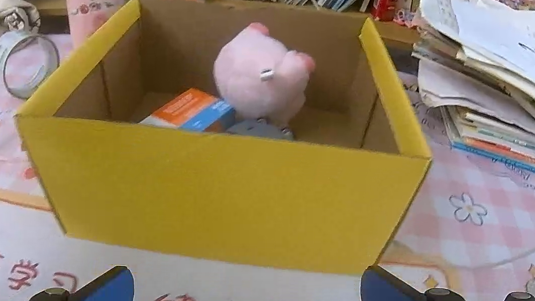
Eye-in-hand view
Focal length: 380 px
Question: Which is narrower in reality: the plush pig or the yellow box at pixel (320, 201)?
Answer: The plush pig.

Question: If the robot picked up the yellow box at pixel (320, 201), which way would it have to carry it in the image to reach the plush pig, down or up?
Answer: Up.

